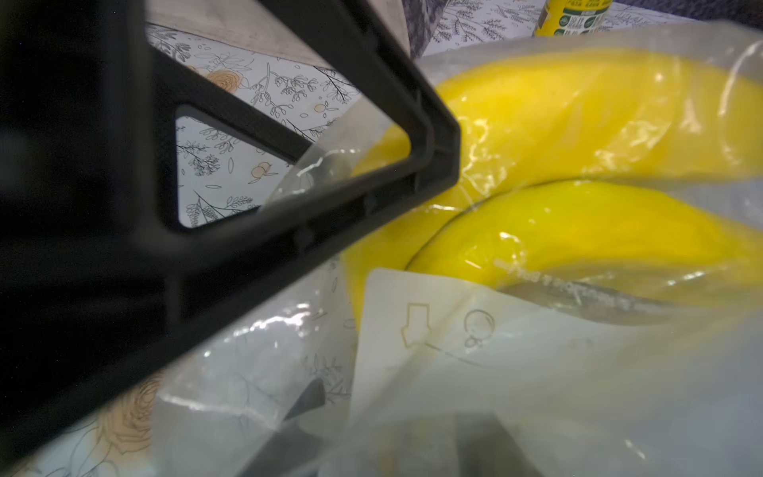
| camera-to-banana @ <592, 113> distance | 0.10 meters |
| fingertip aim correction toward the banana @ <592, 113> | right: 0.08 meters / up: 0.08 meters |
